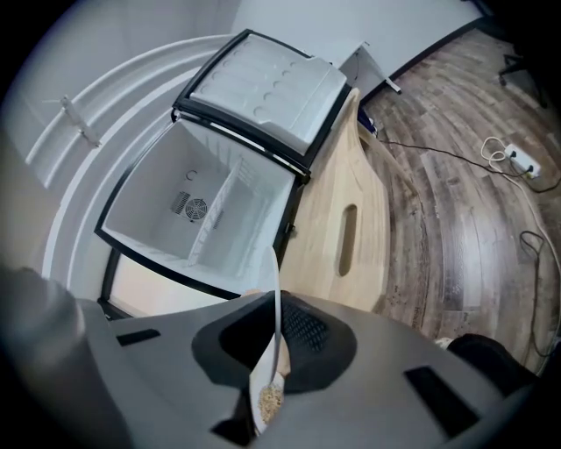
The camera's distance to the surface at (223, 259) is greater than its distance to the surface at (336, 147) by 12.3 centimeters.
The image puts the surface at (370, 118) at a depth of 118.8 centimeters.
The real-world distance between the surface at (189, 197) and the surface at (223, 259) is approximately 27.1 centimeters.
Along the camera's viewing axis, the surface at (276, 120) is 30.7 centimeters out.
The depth of the surface at (189, 197) is 45.0 centimeters.
Looking through the camera, the surface at (337, 142) is about 34.3 centimeters away.
